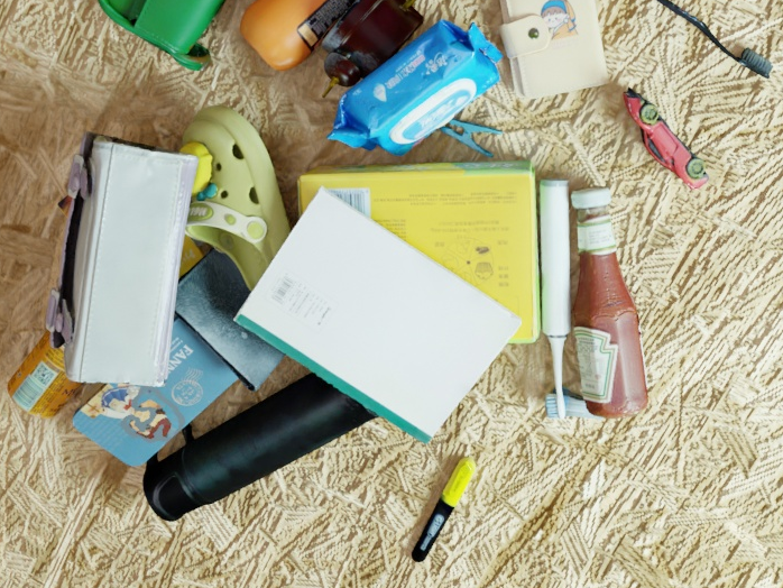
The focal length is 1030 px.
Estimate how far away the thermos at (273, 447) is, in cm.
99.3
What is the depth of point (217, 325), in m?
0.942
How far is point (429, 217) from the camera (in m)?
0.896
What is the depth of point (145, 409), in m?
0.954
